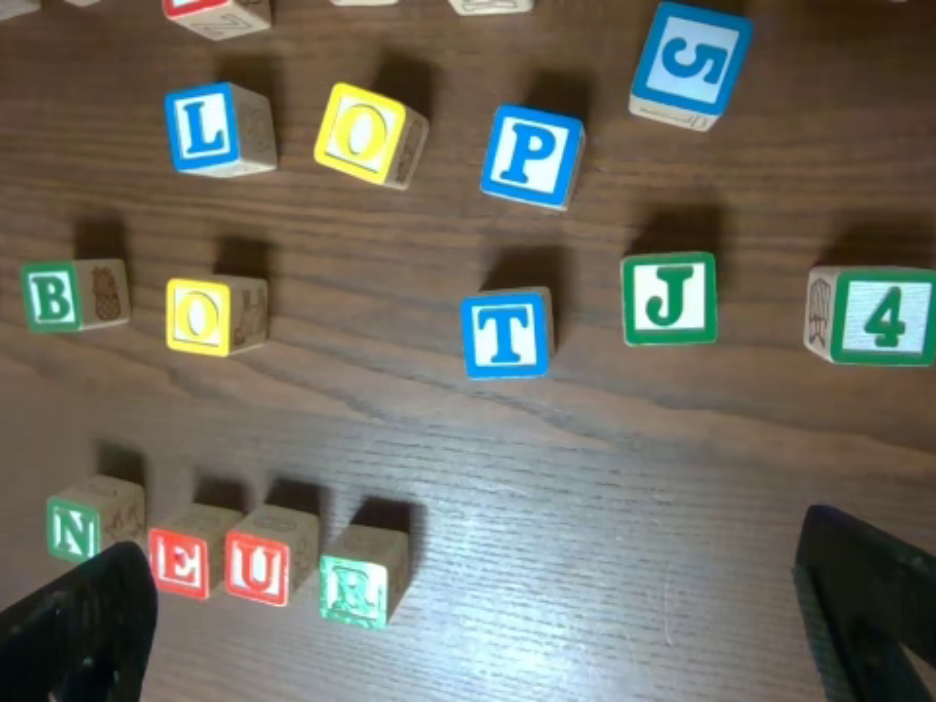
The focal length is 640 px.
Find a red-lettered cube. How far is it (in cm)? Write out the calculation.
Pixel: (184, 543)
Edges: (149, 535), (223, 559)
Apparent size = √((223 − 149)² + (559 − 535)²) = 78 px
True size ≈ 3.5 cm
Distance = focal length × true size ÷ apparent size = 640 × 3.5 ÷ 78 = 28.7 cm
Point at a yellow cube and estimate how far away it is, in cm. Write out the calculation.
Pixel: (371, 137)
Edges: (324, 121), (420, 153)
Apparent size = √((420 − 324)² + (153 − 121)²) = 101 px
True size ≈ 3.8 cm
Distance = focal length × true size ÷ apparent size = 640 × 3.8 ÷ 101 = 24.1 cm
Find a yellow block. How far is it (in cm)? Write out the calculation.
Pixel: (197, 299)
Edges: (196, 351), (199, 281)
Apparent size = √((199 − 196)² + (351 − 281)²) = 70 px
True size ≈ 2.9 cm
Distance = focal length × true size ÷ apparent size = 640 × 2.9 ÷ 70 = 26.5 cm
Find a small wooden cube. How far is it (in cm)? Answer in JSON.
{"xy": [94, 513], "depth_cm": 29.0}
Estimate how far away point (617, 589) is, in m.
0.265
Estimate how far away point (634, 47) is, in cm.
23.0
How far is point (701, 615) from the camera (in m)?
0.258
